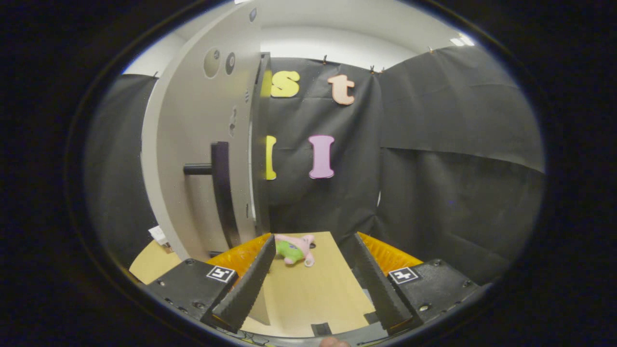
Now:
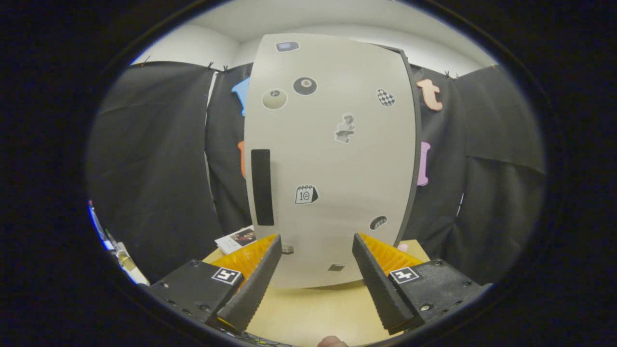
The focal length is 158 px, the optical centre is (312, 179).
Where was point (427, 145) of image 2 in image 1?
[330, 139]
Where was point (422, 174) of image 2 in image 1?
[325, 166]
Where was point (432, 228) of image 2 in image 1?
[351, 221]
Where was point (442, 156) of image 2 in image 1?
[350, 149]
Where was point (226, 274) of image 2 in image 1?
on the gripper
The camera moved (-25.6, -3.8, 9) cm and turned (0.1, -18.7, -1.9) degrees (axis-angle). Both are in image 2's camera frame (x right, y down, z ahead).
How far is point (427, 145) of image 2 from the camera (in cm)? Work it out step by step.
Match in image 1: (330, 139)
Lens distortion: too large to triangulate
Depth ~ 69.3 cm
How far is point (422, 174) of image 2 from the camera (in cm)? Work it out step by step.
Match in image 1: (325, 166)
Lens distortion: too large to triangulate
Depth ~ 73.3 cm
